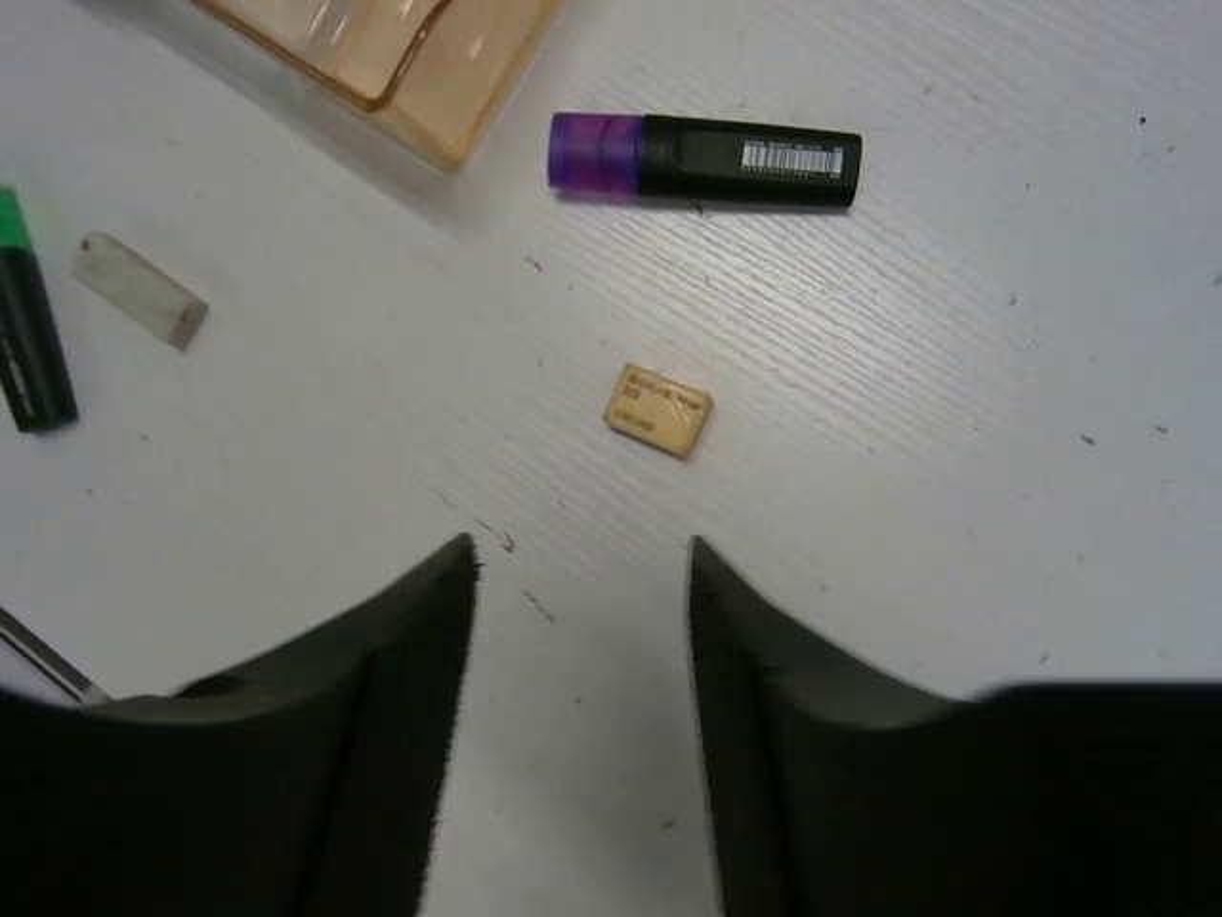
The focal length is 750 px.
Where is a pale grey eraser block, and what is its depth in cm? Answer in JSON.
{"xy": [155, 300], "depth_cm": 29.0}
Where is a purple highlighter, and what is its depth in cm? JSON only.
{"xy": [600, 153], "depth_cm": 25.5}
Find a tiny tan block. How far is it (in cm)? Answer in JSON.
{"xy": [659, 411], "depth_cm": 25.7}
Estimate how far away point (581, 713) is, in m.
0.276
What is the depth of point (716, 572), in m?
0.128
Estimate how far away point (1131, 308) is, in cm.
24.0
